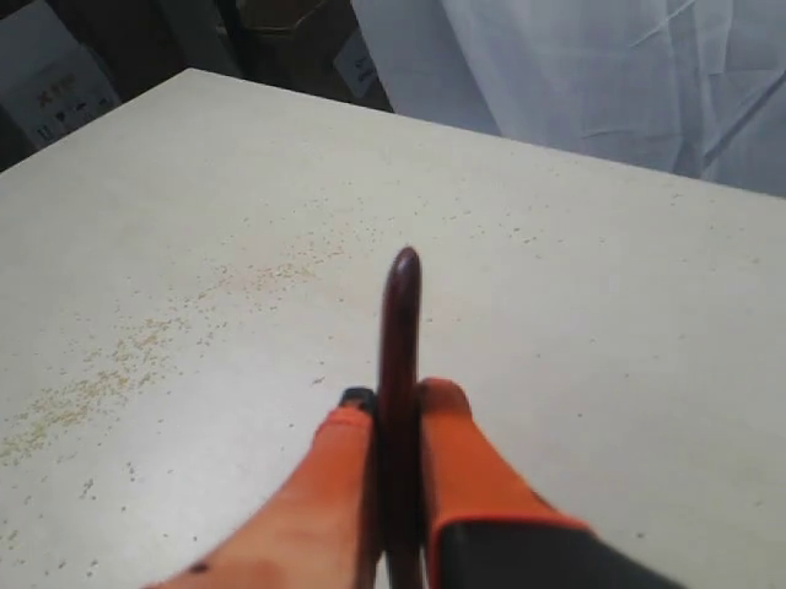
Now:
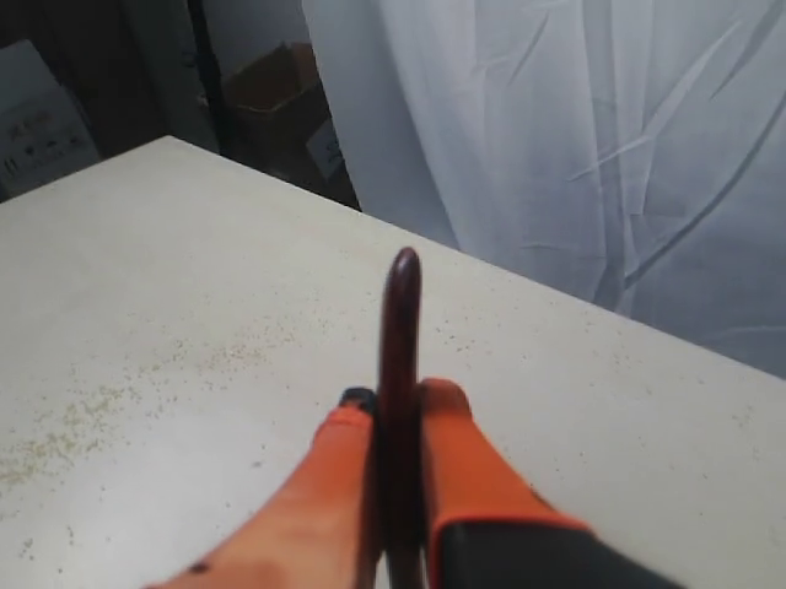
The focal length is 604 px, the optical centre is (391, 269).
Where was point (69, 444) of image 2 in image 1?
[121, 380]
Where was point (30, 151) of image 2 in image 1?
[60, 115]
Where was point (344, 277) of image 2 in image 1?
[389, 184]
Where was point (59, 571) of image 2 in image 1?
[123, 506]
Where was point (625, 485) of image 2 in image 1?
[743, 363]
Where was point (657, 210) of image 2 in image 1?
[742, 64]
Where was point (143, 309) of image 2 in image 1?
[181, 241]
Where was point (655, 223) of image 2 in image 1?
[740, 81]
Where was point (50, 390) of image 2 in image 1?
[97, 329]
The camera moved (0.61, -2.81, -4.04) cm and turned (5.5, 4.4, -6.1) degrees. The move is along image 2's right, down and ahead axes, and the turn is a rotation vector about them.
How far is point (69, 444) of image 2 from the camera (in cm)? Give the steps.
Match in image 1: (121, 380)
Lens distortion: small
With the camera's turn undone = (121, 380) rotated by (-5.5, -4.4, 6.1) degrees = (43, 413)
Disparity in y = 413 − 444 = -31 px
Pixels from centre = 413 − 269 = 144 px
Depth = (focal length × move down − pixels from centre × move ahead) / disparity = (604 × (-2.81) − 144 × (-4.04)) / (-31) = (-1697.24 − (-581.76)) / (-31) = -1115.48 / (-31) = 36.0 cm
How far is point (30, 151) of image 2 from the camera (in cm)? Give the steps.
Match in image 1: (60, 115)
Lens distortion: small
With the camera's turn undone = (60, 115) rotated by (-5.5, -4.4, 6.1) degrees = (21, 133)
Disparity in y = 133 − 151 = -18 px
Pixels from centre = 133 − 269 = -136 px
Depth = (focal length × move down − pixels from centre × move ahead) / disparity = (604 × (-2.81) − (-136) × (-4.04)) / (-18) = (-1697.24 − 549.44) / (-18) = -2246.68 / (-18) = 124.8 cm
